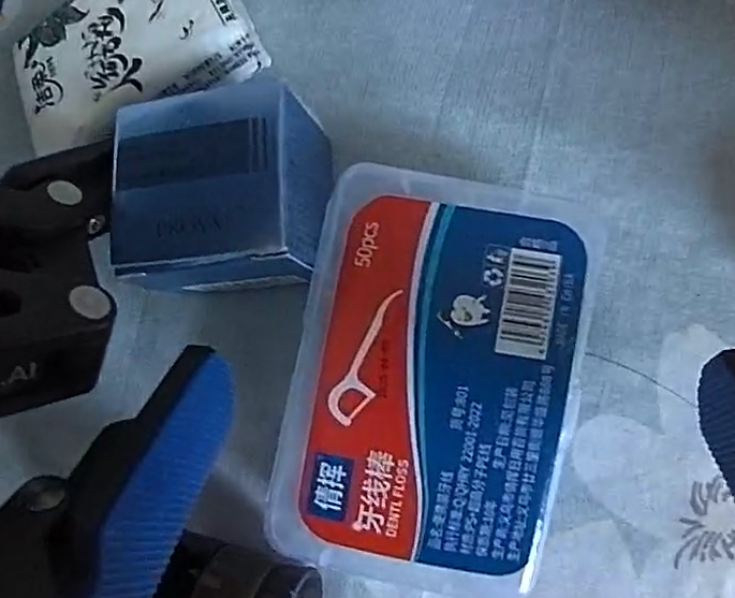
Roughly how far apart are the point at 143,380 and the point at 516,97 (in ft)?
0.384

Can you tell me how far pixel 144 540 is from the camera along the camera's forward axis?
0.270ft

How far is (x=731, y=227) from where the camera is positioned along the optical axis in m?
0.133

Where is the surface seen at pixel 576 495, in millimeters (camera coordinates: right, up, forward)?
(45, -46, 139)

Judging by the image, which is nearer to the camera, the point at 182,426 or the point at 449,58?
the point at 182,426

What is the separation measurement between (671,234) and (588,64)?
4.6 centimetres

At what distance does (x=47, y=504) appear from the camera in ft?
0.254

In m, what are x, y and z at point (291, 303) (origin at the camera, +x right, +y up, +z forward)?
(-0.018, -0.001, 0.157)

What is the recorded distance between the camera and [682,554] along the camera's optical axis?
13.1 cm

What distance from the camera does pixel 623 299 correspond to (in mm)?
140

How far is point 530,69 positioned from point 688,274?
0.205ft

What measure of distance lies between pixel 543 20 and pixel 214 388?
0.116m

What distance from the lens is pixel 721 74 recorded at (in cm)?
13.4

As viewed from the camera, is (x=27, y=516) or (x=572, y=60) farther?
(x=572, y=60)

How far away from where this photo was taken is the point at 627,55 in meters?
0.142

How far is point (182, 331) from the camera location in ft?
0.528
